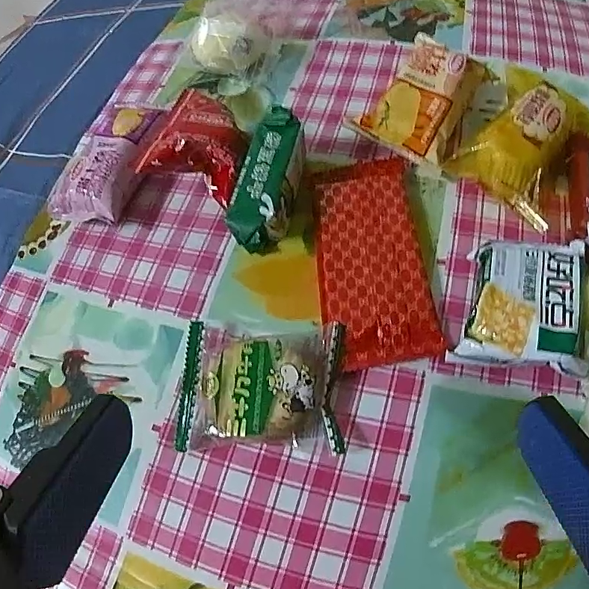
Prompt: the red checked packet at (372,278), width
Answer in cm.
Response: I'd say 5.5 centimeters.

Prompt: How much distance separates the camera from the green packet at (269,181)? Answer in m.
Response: Approximately 0.229 meters.

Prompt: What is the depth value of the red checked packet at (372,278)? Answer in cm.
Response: Roughly 23.1 centimeters.

